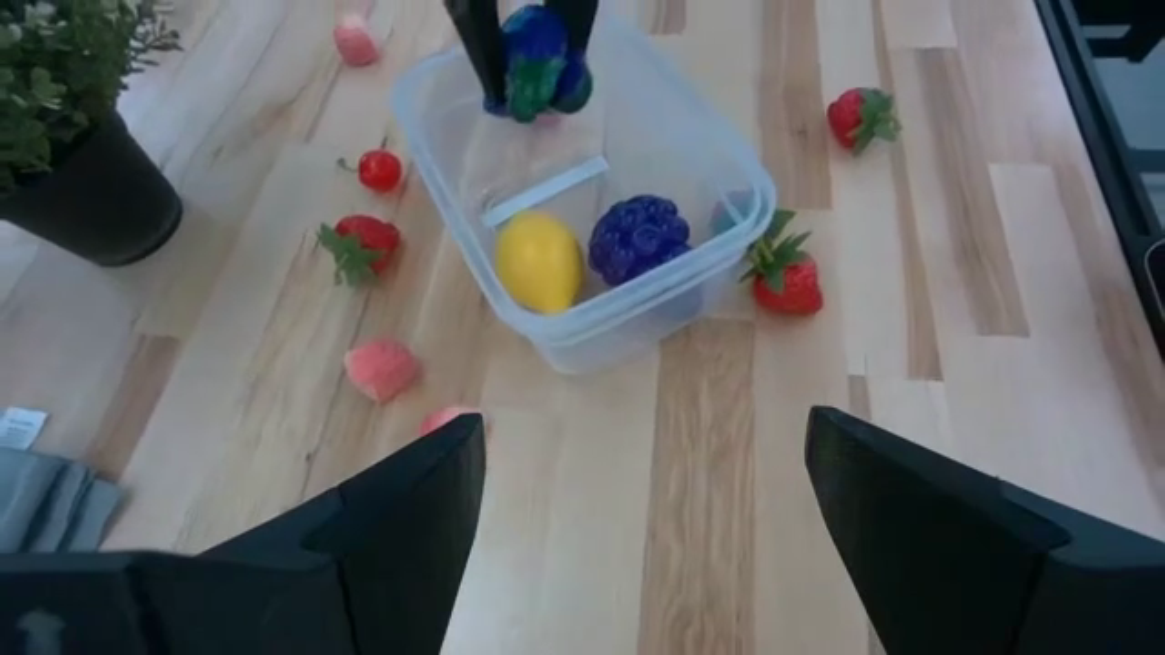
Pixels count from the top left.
To get to the pink fruit at pixel (383, 366) in this view, which way must the strawberry at pixel (860, 115) slide, left or right? Left
Based on the photo, is the pink fruit at pixel (383, 366) too wide to grip with fingers that open to 2 cm? Yes
Left or right: which way does the strawberry at pixel (860, 115) travel to reach the lemon in this shot? Left
